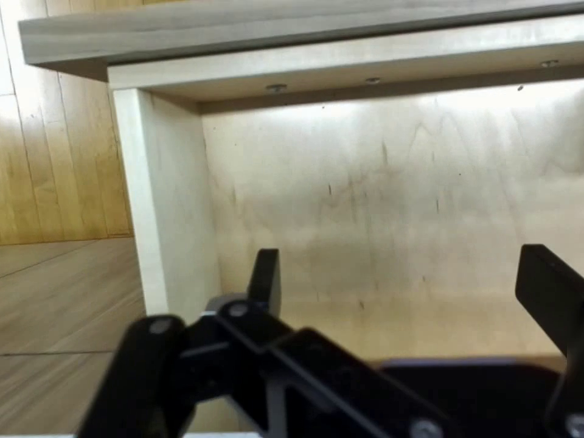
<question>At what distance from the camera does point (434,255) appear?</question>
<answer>31.3 cm</answer>
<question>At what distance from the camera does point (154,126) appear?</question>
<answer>25.3 cm</answer>
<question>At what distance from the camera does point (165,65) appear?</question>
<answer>21.7 cm</answer>
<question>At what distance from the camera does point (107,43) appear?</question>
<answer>20.4 cm</answer>
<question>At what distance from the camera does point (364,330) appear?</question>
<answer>32.9 cm</answer>
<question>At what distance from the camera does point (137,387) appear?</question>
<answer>9.0 cm</answer>
